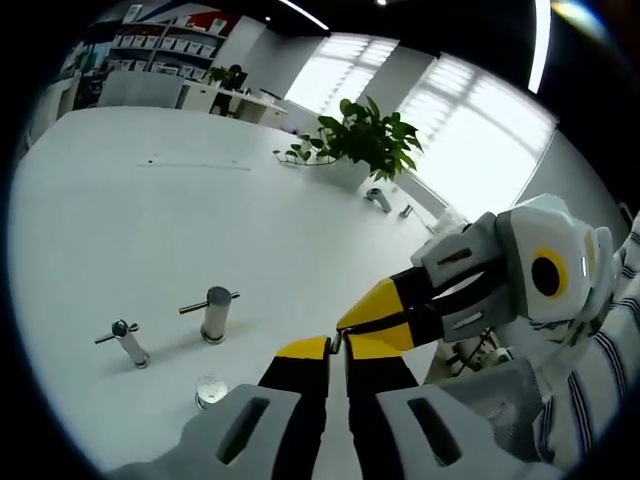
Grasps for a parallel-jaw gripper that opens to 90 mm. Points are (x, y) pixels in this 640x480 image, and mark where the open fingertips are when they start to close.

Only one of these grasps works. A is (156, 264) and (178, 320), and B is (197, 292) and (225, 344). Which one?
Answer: B

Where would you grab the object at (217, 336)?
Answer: [[198, 288], [233, 346]]

